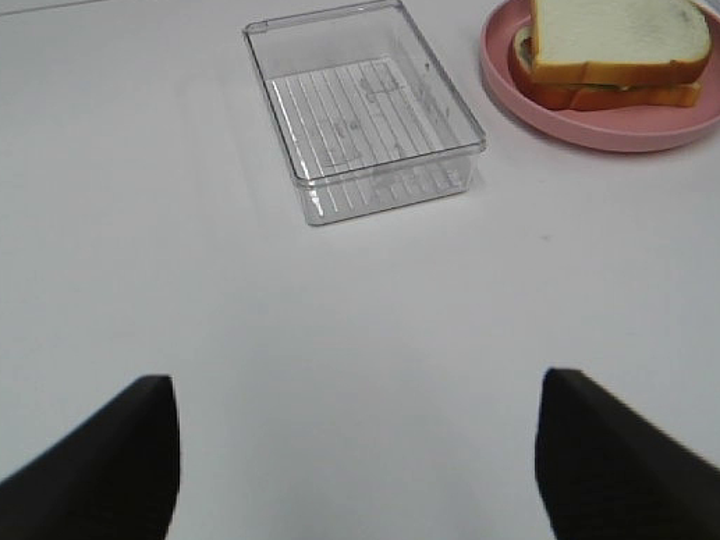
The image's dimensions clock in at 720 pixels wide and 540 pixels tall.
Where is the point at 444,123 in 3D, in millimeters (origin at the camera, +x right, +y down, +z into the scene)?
(63, -110, 509)

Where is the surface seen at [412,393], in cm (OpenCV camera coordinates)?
(3.0, 7.0, 39.4)

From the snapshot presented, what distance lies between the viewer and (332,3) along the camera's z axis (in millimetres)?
645

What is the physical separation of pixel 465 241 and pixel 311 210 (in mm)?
106

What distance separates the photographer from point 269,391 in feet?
1.29

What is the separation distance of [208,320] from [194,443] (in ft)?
0.26

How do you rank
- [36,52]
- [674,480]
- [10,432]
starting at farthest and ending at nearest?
1. [36,52]
2. [10,432]
3. [674,480]

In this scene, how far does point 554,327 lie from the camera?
421mm

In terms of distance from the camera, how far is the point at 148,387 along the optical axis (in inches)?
4.31

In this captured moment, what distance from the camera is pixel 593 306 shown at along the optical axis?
16.95 inches

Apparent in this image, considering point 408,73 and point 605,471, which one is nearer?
point 605,471

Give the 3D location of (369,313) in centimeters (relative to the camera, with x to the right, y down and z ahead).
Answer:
(0.6, 2.7, 42.8)

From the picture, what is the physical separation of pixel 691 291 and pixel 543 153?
0.479ft

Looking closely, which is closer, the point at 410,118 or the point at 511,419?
the point at 511,419

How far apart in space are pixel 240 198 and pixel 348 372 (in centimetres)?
16.1

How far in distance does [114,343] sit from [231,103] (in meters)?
0.23

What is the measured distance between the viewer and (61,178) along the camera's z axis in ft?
1.64

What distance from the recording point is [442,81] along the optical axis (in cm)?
49.8

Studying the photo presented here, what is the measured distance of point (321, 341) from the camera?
41.5 cm

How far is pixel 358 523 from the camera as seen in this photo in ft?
1.15

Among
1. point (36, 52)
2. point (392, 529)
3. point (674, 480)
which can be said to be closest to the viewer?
point (674, 480)

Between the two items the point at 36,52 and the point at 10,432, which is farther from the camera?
the point at 36,52

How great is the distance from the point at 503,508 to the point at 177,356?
0.20 m
